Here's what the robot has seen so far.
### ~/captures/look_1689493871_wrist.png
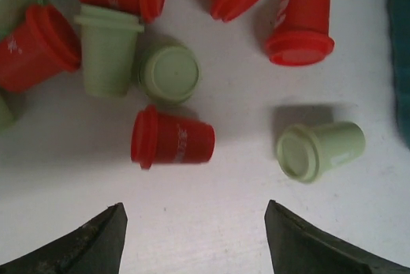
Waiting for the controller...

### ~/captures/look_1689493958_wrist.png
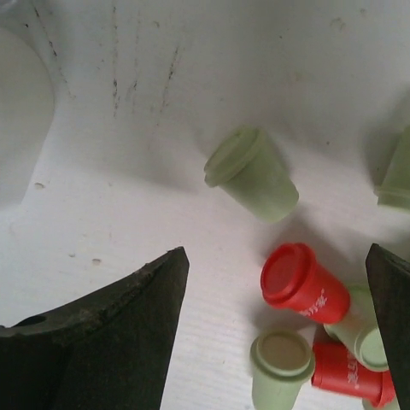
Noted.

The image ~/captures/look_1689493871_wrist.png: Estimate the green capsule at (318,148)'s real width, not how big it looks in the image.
About 29 mm across.
